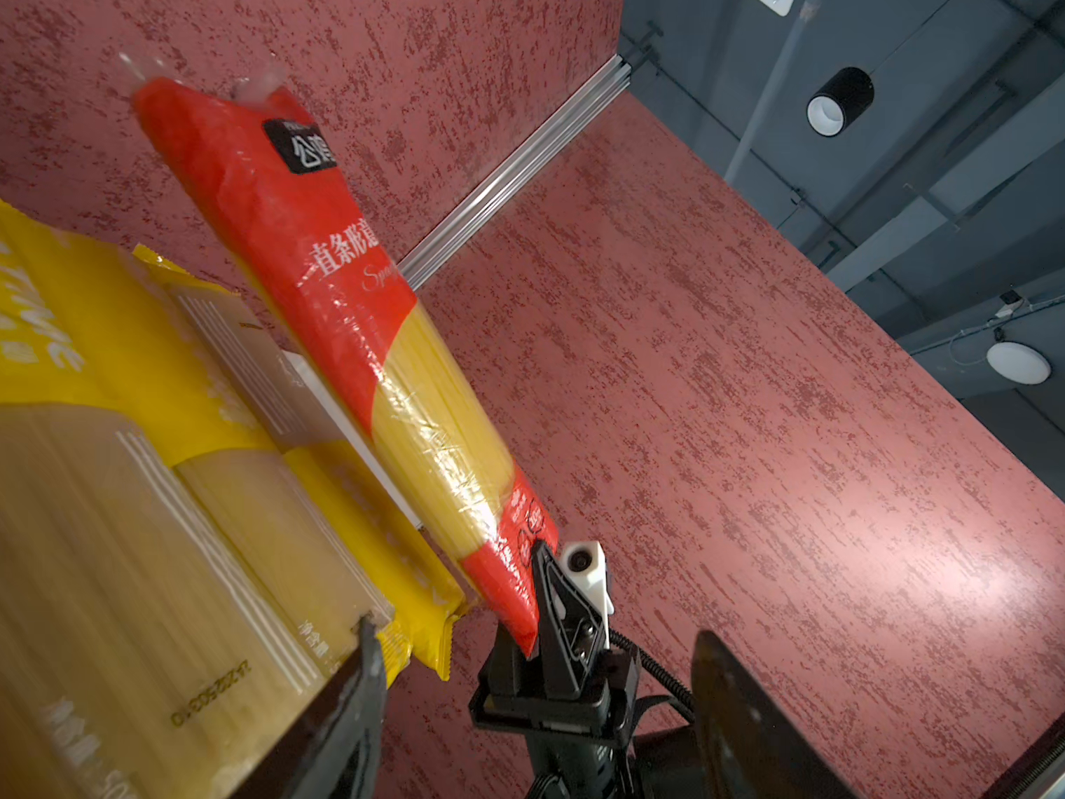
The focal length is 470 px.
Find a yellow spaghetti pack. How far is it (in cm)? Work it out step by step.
Position in the image: (387, 545)
Edges: (202, 281), (450, 640)
Size in the image = sqrt((450 - 202)^2 + (640 - 281)^2) = 436 px
Physical size ≈ 28.2 cm
Depth = focal length * physical size / size in the image = 470 * 28.2 / 436 = 30.4 cm
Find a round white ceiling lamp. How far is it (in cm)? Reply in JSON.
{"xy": [1013, 359], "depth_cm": 222.4}
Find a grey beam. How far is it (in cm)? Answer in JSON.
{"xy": [1050, 107], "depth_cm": 156.1}
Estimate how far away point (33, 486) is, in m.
0.133
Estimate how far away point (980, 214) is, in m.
2.497
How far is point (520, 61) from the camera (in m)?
0.594
